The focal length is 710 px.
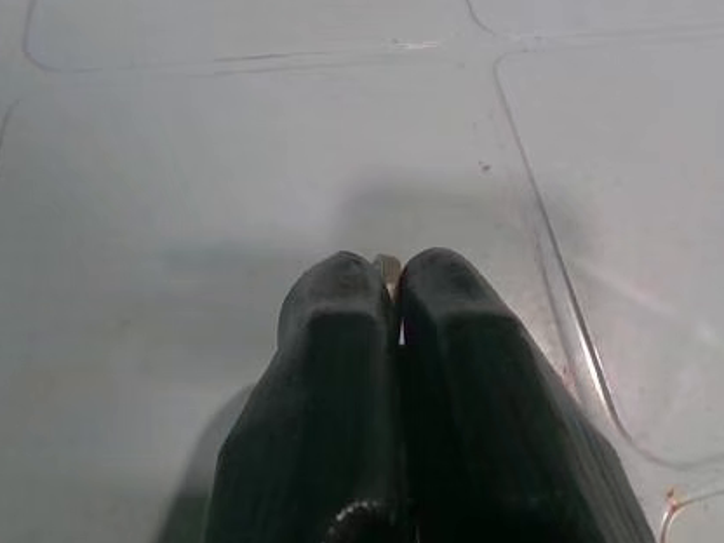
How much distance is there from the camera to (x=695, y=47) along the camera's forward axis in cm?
18.1

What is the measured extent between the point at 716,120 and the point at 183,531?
143 mm

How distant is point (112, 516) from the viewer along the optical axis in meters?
0.096

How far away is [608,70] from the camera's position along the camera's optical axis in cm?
16.9

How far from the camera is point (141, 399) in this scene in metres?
0.106

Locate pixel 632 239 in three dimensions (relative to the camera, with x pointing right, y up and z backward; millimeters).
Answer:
(52, 6, -138)

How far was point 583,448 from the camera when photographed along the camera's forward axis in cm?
6.5

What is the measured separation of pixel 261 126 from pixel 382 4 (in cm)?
5.4

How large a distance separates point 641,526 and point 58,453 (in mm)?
77

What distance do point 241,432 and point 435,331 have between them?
0.075 feet

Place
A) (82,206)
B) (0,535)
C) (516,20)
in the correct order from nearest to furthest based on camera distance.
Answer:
(0,535)
(82,206)
(516,20)

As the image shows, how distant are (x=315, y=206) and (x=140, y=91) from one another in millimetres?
47

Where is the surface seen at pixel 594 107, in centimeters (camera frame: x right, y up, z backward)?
(5.2, 3.7, -16.0)

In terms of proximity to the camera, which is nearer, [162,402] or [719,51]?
[162,402]

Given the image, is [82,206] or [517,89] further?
[517,89]

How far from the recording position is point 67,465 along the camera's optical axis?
9.9 cm

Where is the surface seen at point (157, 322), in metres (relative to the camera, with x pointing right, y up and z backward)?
(-0.033, -0.008, -0.113)

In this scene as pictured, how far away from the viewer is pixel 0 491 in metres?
0.096

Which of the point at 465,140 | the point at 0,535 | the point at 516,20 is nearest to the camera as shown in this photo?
the point at 0,535

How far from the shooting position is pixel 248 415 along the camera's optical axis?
0.070 metres

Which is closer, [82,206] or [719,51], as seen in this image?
[82,206]

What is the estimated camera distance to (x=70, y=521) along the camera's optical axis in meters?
0.095
